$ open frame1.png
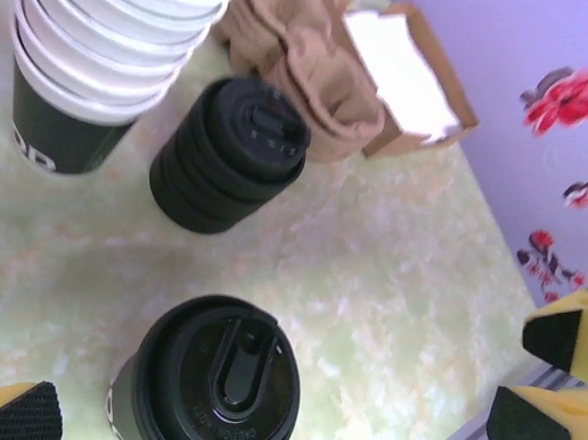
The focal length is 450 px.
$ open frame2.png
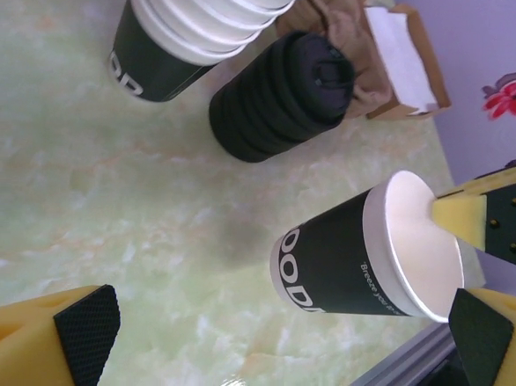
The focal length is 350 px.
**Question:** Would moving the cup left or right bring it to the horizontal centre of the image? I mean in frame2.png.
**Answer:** left

